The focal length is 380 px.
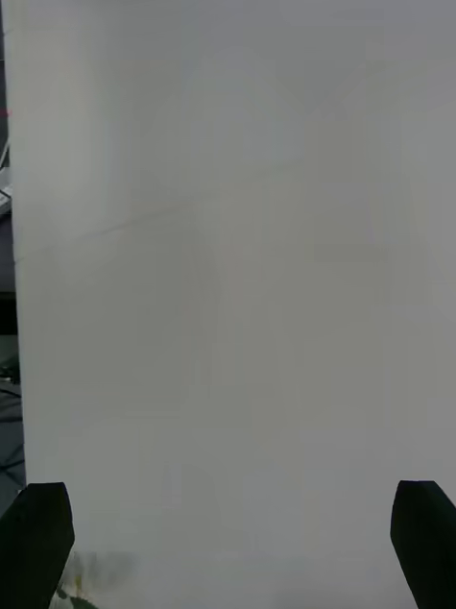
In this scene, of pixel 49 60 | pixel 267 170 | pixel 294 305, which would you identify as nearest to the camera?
pixel 294 305

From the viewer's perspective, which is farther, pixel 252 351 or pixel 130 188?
pixel 130 188

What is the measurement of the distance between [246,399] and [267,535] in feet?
0.363

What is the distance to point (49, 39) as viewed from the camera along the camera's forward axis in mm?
480

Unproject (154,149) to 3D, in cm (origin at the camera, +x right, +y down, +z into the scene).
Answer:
(-7.9, -16.6, 40.3)

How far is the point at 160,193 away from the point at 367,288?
22.5cm

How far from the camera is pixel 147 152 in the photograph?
405 millimetres

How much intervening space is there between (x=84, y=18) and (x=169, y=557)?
2.005 ft

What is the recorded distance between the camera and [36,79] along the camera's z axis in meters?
0.474

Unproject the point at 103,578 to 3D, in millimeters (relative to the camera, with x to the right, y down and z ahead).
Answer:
(-115, 252, 339)

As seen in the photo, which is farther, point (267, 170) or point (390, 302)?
point (267, 170)

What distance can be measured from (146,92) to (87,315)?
0.256m

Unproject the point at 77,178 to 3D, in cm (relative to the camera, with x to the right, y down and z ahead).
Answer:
(-17.2, -14.4, 42.7)

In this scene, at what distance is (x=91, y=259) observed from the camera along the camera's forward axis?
0.402 meters

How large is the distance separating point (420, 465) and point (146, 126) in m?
0.415

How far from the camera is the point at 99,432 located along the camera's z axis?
1.199 ft

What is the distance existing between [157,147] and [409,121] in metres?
0.245

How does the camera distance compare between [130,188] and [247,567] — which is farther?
[130,188]

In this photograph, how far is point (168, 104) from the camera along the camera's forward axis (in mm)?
408

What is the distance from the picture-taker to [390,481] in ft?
0.947

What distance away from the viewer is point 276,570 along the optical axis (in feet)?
0.983

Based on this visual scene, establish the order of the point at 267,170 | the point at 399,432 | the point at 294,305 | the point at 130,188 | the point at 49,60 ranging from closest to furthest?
the point at 399,432 → the point at 294,305 → the point at 267,170 → the point at 130,188 → the point at 49,60

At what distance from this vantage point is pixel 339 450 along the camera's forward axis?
302 millimetres
